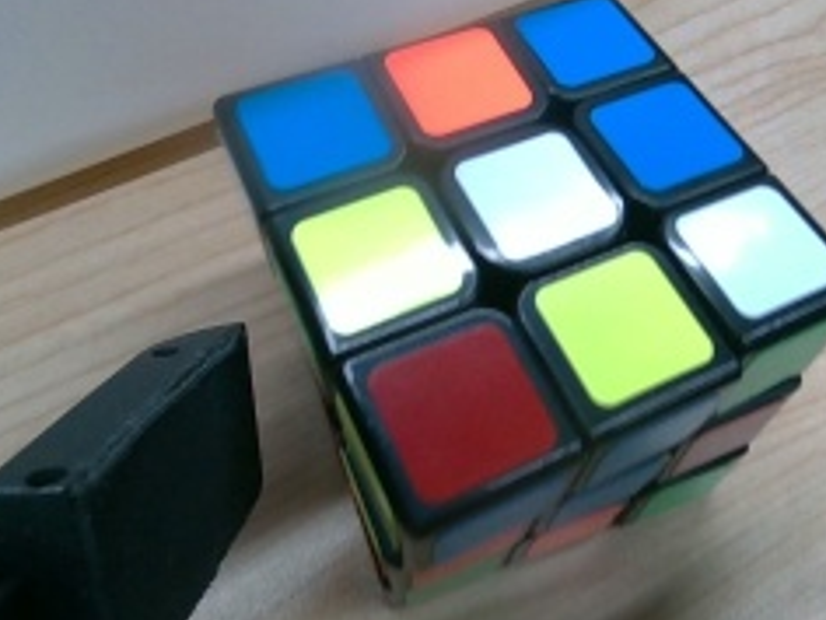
- width across the cube: 5.6 centimetres.
- the cube range from camera: 8.1 centimetres.
